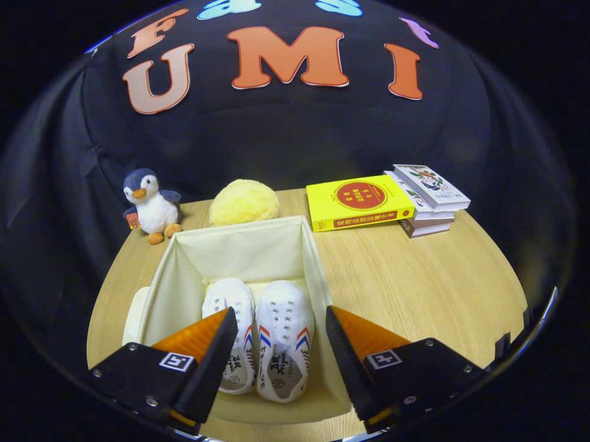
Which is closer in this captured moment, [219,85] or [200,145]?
[219,85]

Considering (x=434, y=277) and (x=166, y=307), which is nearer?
(x=166, y=307)

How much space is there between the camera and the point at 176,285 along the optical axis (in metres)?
0.233

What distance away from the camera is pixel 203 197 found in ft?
2.428

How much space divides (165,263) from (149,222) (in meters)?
0.329

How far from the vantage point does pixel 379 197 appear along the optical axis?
0.473 m

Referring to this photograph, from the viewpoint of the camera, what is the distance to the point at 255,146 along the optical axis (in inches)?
24.29

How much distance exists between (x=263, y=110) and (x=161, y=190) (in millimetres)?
409

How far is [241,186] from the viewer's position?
0.433 m

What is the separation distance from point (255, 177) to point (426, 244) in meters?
0.590

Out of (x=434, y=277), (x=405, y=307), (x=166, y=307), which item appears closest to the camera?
(x=166, y=307)

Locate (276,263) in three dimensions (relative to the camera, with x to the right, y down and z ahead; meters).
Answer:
(-0.029, 0.078, 0.314)

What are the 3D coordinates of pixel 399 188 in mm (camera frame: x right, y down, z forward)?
(285, -102, 491)

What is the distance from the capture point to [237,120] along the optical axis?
55.0cm

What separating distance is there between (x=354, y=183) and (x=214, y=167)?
1.565ft

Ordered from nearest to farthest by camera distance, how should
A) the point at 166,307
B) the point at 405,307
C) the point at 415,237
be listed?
the point at 166,307, the point at 405,307, the point at 415,237

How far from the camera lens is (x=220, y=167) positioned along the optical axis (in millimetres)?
659

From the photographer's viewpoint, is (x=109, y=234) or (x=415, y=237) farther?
(x=109, y=234)

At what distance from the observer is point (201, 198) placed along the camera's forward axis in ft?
2.432

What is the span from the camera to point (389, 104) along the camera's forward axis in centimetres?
52.0

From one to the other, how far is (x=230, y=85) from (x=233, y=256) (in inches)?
22.63

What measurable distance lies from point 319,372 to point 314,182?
0.653 m

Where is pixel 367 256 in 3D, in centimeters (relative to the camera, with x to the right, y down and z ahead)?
(15.6, 8.6, 40.5)
